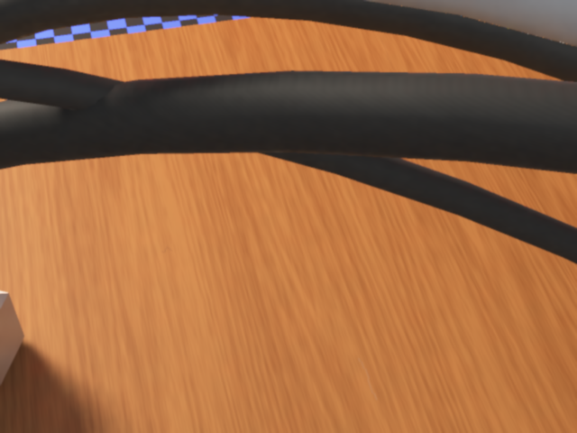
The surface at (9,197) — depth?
That's 404 millimeters.

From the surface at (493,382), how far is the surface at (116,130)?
That's roughly 264 millimeters.

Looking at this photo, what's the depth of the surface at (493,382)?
Close to 355 millimeters.

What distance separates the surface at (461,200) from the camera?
About 145 millimeters from the camera.

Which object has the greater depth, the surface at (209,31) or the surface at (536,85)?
It would be the surface at (209,31).

